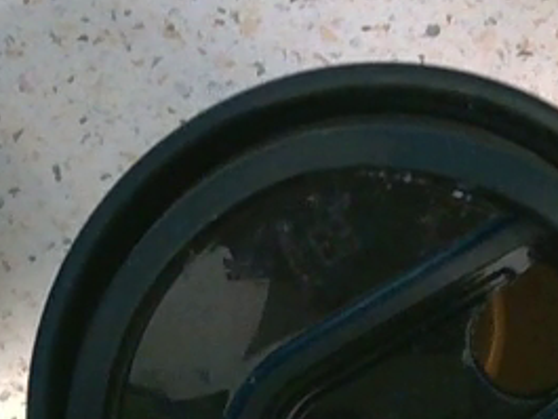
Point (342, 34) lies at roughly 21.2 cm from the camera.
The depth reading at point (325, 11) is 21.2 cm.
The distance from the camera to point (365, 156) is 9.1 cm.
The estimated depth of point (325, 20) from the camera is 21.2 cm.
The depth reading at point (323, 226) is 9.4 cm.
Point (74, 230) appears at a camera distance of 21.8 cm.
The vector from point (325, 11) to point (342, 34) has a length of 0.8 cm.
